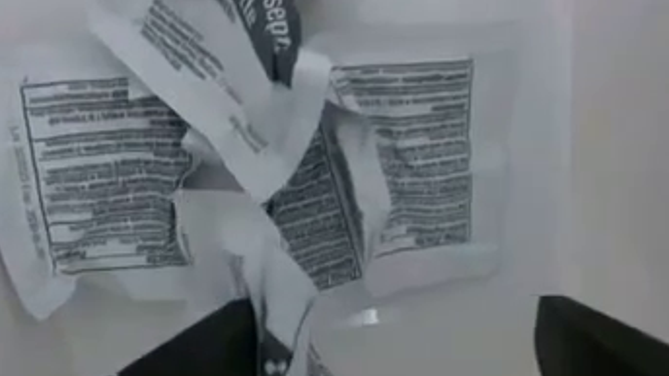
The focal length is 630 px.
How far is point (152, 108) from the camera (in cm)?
12.8
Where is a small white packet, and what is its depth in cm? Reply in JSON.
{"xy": [195, 18], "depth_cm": 11.2}
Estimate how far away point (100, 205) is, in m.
0.13
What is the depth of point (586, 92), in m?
0.14
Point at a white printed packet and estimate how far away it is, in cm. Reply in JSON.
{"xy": [86, 162], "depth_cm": 13.1}
